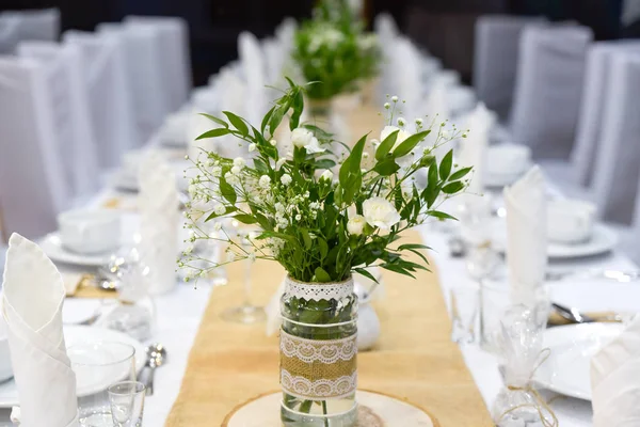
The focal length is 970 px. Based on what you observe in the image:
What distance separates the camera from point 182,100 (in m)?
6.95

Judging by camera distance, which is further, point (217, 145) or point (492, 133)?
point (492, 133)

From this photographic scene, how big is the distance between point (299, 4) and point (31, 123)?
743 cm

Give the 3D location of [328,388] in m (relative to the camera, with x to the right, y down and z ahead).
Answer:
(0.01, 0.23, 1.26)

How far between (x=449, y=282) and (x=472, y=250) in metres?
0.10

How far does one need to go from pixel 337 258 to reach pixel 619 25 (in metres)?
5.82

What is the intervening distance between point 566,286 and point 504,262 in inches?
9.6

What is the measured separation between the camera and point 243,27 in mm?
10391

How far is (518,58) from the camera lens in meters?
7.11

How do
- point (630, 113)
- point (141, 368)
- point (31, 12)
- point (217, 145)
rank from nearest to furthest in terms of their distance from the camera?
point (141, 368) → point (217, 145) → point (630, 113) → point (31, 12)

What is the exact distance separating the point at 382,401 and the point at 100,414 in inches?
15.8

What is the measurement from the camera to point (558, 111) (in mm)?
5348

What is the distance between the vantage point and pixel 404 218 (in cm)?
125

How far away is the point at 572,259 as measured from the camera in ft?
7.47

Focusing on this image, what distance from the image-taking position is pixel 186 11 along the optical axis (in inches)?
401

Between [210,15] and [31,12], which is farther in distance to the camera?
[210,15]

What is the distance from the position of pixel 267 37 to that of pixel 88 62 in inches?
222

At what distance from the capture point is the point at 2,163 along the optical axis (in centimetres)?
351

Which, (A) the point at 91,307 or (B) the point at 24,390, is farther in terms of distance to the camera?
(A) the point at 91,307

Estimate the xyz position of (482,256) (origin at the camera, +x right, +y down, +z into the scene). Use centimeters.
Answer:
(36, 9, 213)

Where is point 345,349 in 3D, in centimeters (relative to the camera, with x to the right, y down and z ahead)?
(3, 18, 127)

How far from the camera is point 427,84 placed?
6.07 m

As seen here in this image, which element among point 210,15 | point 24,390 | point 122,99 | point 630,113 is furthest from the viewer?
point 210,15
